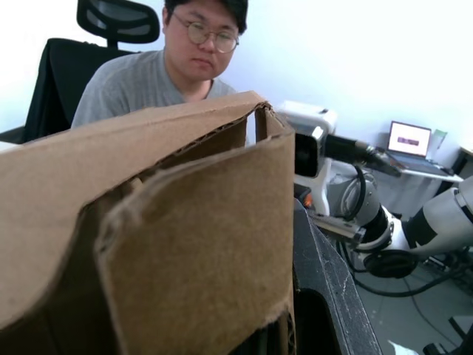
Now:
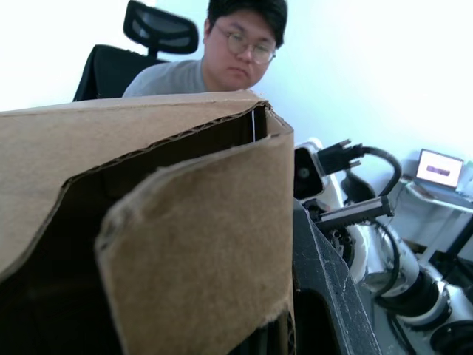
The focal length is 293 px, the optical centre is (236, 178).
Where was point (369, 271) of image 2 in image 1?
hidden
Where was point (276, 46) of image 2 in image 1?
[239, 32]
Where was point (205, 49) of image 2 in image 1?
[166, 40]
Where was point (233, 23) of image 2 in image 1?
[192, 11]
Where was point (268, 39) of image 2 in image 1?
[230, 26]
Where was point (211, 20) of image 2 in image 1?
[169, 8]
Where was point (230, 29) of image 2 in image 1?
[189, 18]
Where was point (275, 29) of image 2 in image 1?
[236, 15]
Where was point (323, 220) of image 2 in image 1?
hidden
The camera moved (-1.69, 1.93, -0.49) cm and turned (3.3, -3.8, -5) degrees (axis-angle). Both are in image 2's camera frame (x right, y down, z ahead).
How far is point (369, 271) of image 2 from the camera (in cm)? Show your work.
Match in image 1: hidden, so can't triangulate
Depth by eye ≈ 25.4 cm
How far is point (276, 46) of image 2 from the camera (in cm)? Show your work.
Match in image 1: (239, 32)
Lens distortion: small
Without the rotation = (239, 32) rotated by (-3.3, 3.8, 5) degrees = (270, 54)
Shift in y = 54 - 46 = 8 px, too small to triangulate
Depth by eye ≈ 71.9 cm
